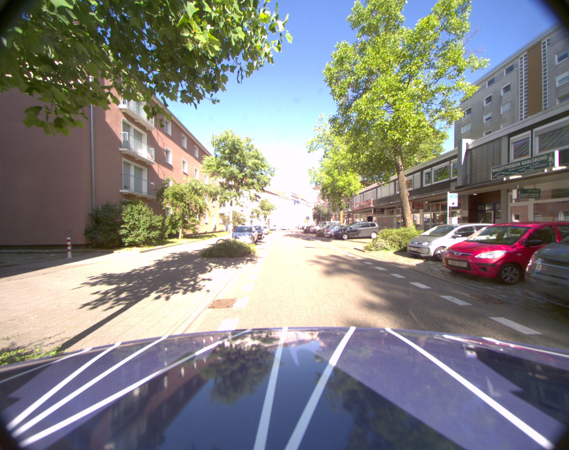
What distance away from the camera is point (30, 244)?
35.2 ft

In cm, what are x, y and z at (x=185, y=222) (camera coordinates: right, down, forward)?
(-912, -47, 1812)

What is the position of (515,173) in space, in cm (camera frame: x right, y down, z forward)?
(1175, -272, 1019)

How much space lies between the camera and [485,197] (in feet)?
46.8

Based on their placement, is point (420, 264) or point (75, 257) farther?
point (75, 257)

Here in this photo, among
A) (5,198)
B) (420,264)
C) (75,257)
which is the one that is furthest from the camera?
(5,198)

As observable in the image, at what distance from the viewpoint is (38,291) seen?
501 cm

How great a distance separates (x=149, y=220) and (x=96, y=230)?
91.9 inches

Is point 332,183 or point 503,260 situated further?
point 332,183

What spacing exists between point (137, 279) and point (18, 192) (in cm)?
1127

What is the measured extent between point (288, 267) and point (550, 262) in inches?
246

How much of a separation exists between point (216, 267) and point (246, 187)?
585cm

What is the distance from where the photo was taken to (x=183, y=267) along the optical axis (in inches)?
313

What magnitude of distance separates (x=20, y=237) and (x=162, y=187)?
29.4 ft

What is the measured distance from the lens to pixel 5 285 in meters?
5.50

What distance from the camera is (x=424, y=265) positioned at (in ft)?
26.5

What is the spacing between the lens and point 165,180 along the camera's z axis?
60.7 ft

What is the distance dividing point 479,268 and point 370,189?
2832 cm

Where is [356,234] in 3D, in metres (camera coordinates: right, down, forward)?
(6.95, 0.69, 19.52)

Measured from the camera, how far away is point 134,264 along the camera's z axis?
8.49m

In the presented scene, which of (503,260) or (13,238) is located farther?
(13,238)

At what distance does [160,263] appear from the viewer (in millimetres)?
8793

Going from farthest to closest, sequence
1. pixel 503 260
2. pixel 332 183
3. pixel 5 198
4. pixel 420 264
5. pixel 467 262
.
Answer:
pixel 332 183 > pixel 5 198 > pixel 420 264 > pixel 467 262 > pixel 503 260
